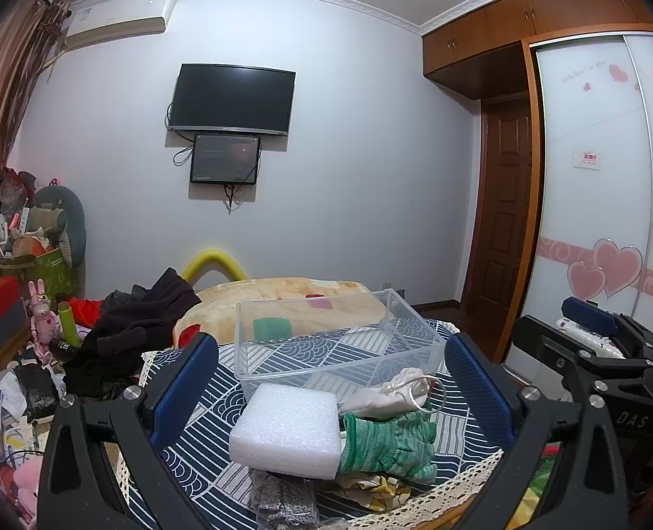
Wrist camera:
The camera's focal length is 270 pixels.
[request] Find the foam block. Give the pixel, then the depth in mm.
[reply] (288, 432), 173 millimetres
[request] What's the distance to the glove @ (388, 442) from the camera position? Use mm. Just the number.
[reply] 184
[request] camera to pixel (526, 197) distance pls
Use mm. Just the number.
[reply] 1662
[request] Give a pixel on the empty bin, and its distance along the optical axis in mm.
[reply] (336, 338), 439 millimetres
